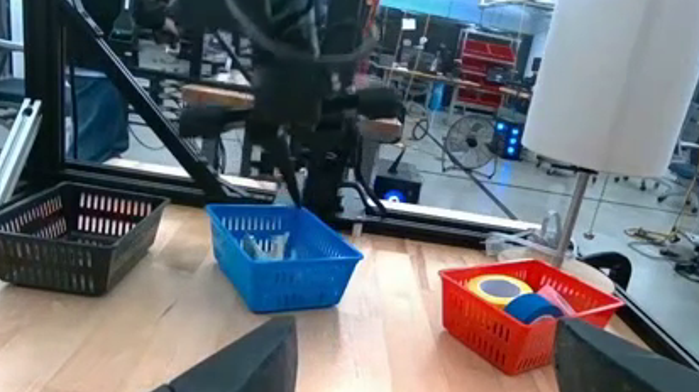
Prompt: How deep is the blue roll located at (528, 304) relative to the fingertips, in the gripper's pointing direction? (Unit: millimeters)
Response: 322 millimeters

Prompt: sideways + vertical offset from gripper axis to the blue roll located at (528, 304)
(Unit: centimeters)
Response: right: 11.4 centimeters, then down: 15.1 centimeters

